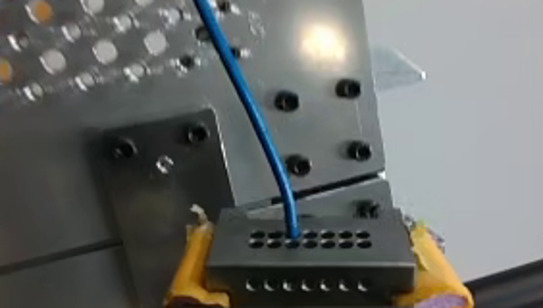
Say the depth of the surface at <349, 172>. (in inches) 10.6 inches
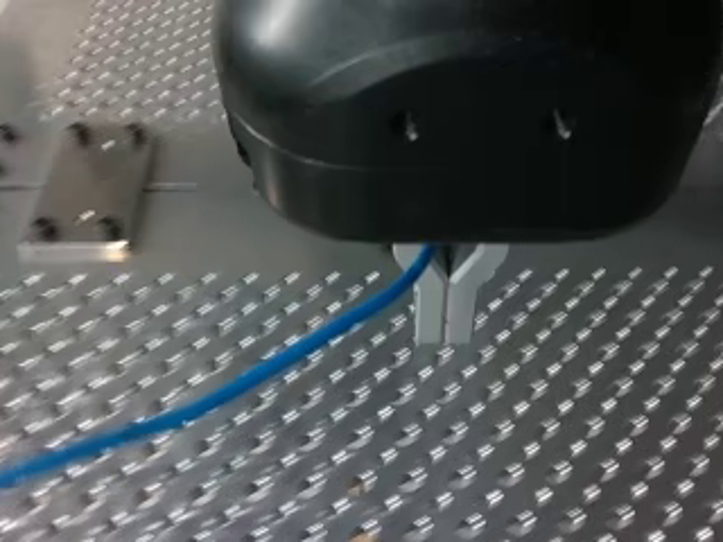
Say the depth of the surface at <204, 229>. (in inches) 14.2 inches
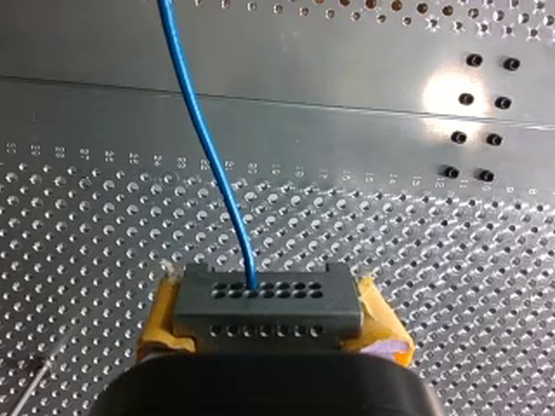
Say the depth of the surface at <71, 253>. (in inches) 17.8 inches
